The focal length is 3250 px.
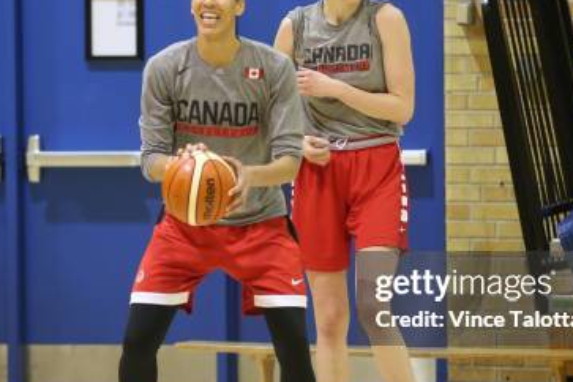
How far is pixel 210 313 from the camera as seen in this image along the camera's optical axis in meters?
15.7

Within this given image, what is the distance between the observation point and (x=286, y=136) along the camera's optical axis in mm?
8998

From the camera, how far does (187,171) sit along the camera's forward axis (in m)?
8.47

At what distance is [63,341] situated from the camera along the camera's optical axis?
15.8 meters

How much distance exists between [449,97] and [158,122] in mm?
6044

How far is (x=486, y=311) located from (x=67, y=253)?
219 cm

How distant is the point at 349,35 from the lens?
10425mm

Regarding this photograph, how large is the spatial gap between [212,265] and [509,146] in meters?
4.13

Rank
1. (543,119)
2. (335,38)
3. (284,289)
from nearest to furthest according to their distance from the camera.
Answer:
(284,289) < (335,38) < (543,119)

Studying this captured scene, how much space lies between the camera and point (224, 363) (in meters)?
15.6

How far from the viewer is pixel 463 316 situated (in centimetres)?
1495

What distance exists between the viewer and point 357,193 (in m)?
10.4

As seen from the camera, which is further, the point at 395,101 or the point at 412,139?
the point at 412,139

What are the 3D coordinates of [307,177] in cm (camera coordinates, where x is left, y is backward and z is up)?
(-7, -1044, 4)

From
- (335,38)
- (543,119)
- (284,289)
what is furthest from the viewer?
(543,119)

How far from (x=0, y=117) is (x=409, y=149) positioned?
204cm

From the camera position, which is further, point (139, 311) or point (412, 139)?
point (412, 139)

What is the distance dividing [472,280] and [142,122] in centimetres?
620

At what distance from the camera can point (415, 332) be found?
47.7ft

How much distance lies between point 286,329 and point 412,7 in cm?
663

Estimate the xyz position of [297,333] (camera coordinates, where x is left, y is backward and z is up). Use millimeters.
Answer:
(-30, -8845, -388)

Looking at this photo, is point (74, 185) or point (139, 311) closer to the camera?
point (139, 311)

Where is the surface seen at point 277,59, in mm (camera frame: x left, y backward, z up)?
(26, -9082, 368)
